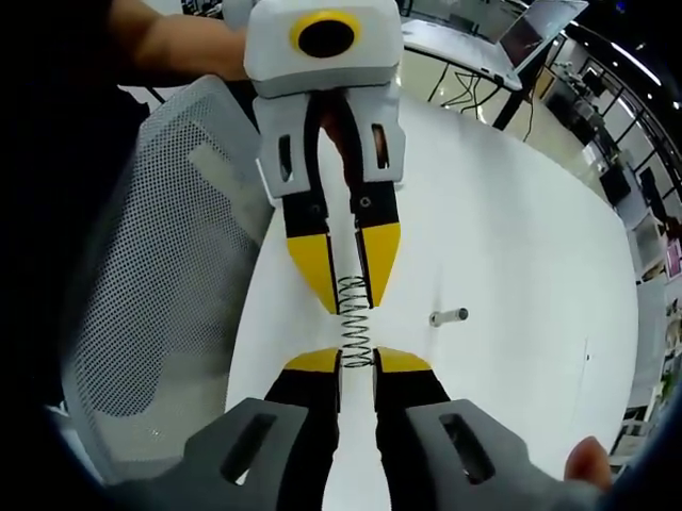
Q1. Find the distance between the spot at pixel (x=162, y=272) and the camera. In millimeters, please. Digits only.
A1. 159

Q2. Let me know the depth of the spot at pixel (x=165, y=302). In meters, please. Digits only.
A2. 0.162

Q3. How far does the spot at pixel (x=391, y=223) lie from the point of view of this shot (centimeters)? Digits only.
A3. 11.2

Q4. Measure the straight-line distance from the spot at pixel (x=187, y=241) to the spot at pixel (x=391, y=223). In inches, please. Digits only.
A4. 7.9

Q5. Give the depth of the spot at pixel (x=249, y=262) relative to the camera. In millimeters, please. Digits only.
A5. 298

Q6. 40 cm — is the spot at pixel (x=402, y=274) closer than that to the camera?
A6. Yes.

